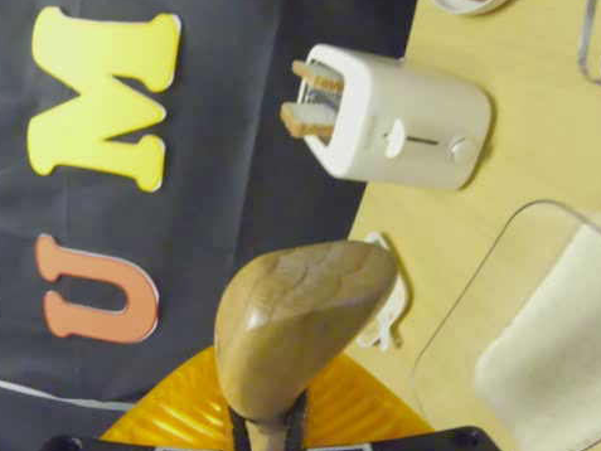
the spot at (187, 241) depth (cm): 79
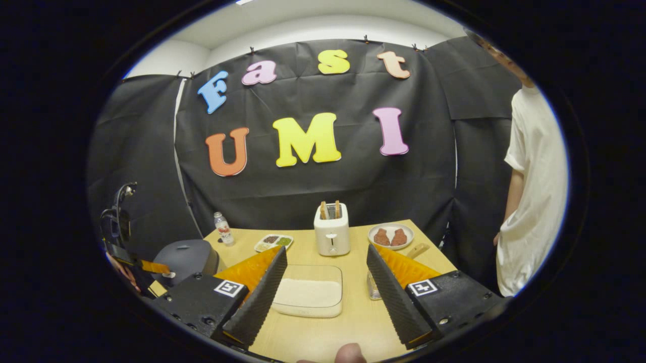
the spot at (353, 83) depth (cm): 77
